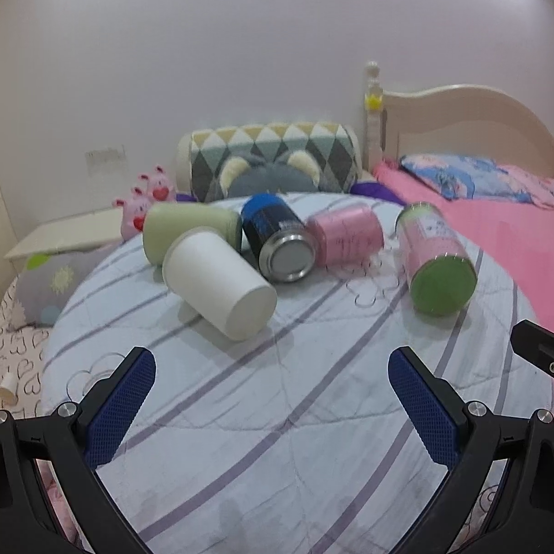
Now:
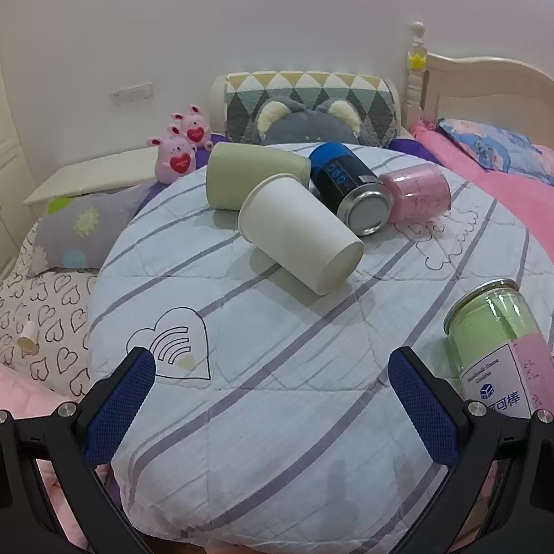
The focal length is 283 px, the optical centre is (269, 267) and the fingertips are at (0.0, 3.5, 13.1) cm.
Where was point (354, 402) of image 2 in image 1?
[259, 441]
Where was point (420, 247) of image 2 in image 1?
[350, 287]
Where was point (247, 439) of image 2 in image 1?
[155, 470]
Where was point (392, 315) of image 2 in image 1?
[309, 356]
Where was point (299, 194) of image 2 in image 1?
[213, 246]
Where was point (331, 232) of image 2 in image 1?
[235, 281]
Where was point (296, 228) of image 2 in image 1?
[205, 278]
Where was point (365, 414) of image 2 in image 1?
[270, 454]
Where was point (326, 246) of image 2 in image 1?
[228, 294]
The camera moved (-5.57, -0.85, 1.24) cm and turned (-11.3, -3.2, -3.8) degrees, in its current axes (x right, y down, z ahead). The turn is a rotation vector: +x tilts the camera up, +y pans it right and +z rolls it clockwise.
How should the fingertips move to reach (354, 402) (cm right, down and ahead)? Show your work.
Match in image 1: (259, 441)
Lens distortion: too large to triangulate
Depth by eye ≈ 15.5 cm
Right of the camera ≈ 5.2 cm
Down from the camera ≈ 8.4 cm
From the fingertips = (right, down, depth) − fingertips = (5.2, 8.4, 15.5) − (0.0, 3.5, 13.1) = (5.2, 4.9, 2.4) cm
Between the fingers? no
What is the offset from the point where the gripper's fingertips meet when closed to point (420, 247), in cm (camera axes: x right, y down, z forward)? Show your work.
Match in image 1: (350, 287)
Lens distortion: too large to triangulate
Depth by eye ≈ 25.8 cm
Right of the camera ≈ 15.3 cm
Down from the camera ≈ -2.0 cm
From the fingertips = (right, down, depth) − fingertips = (15.3, -2.0, 25.8) − (0.0, 3.5, 13.1) = (15.3, -5.5, 12.7) cm
Between the fingers? no
